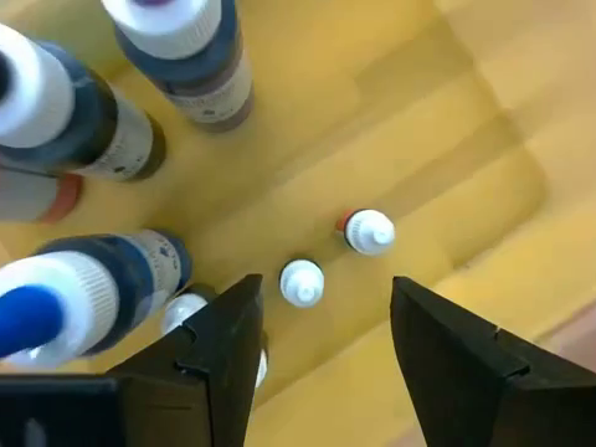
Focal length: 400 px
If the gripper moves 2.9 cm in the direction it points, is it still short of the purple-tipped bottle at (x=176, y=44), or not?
no
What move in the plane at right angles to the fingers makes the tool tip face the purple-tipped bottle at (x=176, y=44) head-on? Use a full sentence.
The sideways and vertical offset from the gripper's axis to the purple-tipped bottle at (x=176, y=44) is 4.0 cm to the left and 6.4 cm up.
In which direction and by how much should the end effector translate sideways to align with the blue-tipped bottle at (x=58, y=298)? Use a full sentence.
With respect to the gripper tips, the lateral displacement of the blue-tipped bottle at (x=58, y=298) is 6.5 cm to the left.
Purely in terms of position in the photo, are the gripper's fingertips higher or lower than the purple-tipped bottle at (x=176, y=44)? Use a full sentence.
In the photo, the gripper's fingertips appear lower than the purple-tipped bottle at (x=176, y=44).
